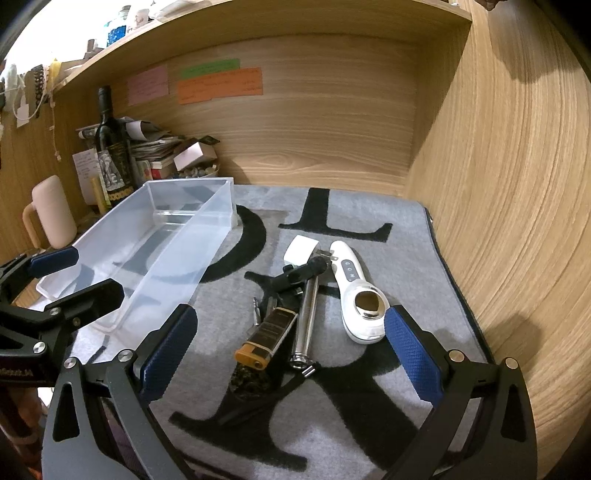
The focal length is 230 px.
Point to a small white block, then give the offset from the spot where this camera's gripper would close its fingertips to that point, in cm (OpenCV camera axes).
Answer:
(301, 249), offset (1.1, -3.3, 12.1)

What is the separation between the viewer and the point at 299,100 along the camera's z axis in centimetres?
39.3

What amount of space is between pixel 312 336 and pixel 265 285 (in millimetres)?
80

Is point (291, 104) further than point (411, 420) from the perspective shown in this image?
Yes

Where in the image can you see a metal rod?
(308, 314)

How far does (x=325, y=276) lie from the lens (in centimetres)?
25.8

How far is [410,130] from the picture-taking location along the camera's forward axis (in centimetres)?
37.7

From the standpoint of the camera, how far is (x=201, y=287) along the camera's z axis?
0.794ft

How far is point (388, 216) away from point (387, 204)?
0.03 metres

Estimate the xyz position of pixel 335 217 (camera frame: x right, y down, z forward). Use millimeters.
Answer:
(74, -46, 362)

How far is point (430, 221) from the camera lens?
312mm

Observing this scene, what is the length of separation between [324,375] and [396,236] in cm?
23.7

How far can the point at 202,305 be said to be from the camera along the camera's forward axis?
222 millimetres

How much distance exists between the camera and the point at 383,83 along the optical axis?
33.5cm

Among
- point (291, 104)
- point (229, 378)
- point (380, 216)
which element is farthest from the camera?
point (291, 104)

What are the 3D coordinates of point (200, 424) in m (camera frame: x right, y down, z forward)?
(-0.067, 0.133, 0.123)

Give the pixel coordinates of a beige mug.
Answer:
(49, 213)

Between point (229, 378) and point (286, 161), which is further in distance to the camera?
point (286, 161)

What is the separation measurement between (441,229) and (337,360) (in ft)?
0.79

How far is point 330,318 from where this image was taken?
0.688 feet

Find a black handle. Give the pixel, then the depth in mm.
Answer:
(303, 271), 234 mm
